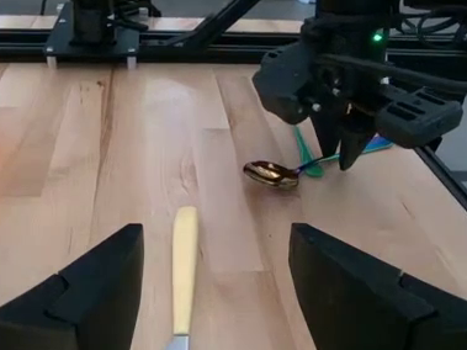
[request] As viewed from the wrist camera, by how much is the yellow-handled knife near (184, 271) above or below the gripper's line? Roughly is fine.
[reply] Jog 4 in down.
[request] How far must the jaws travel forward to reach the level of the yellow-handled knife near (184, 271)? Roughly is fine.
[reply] Something like 6 in.
